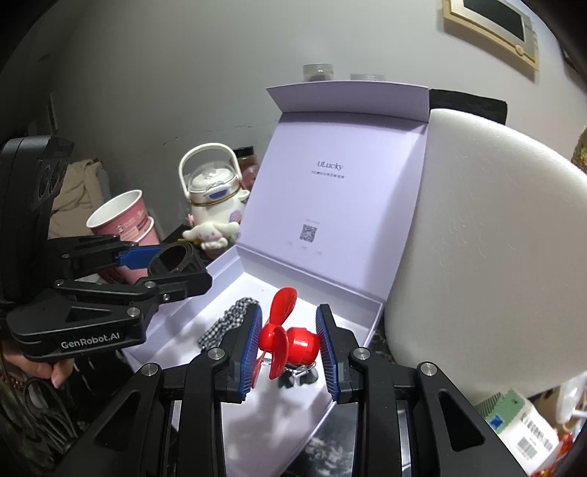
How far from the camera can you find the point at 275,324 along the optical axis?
105 mm

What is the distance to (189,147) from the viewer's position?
0.588 meters

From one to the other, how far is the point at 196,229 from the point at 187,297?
20.2 centimetres

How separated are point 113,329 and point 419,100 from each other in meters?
0.325

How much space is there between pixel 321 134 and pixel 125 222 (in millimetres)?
273

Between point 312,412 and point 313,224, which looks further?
point 313,224

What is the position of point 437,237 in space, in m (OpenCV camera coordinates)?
(0.130, -0.011, 0.168)

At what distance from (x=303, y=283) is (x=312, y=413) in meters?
0.156

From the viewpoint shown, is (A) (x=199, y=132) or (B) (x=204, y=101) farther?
(A) (x=199, y=132)

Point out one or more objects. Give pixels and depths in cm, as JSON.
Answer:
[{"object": "small red fan", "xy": [286, 337], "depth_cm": 9.5}]

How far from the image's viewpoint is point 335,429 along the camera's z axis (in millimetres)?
169

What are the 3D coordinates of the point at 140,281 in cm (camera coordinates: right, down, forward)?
(-8.9, 1.9, 11.4)

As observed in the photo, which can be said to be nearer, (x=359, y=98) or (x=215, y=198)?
(x=359, y=98)

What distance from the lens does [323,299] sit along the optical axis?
27.5 centimetres

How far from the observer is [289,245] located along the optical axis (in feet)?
0.924

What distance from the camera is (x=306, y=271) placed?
0.878 ft

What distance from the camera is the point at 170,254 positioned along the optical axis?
0.167 metres

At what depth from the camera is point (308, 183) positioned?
27.8 cm
